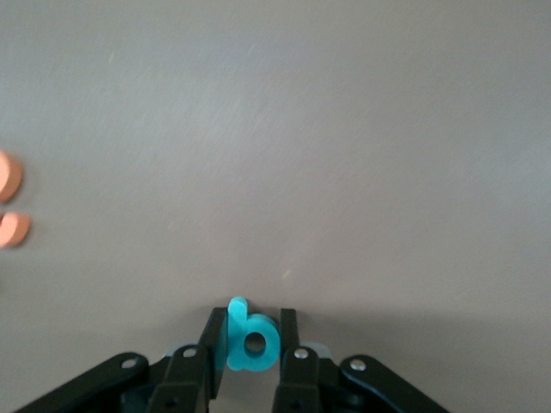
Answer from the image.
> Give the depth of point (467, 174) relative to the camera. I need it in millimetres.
~166mm.
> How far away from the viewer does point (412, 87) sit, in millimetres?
~169mm.
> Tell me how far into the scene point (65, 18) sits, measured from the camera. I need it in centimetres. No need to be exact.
~18cm.
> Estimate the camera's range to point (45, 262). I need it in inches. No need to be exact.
~7in.
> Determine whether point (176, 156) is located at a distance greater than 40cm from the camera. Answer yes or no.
No.
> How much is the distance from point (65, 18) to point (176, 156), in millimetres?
~97mm.
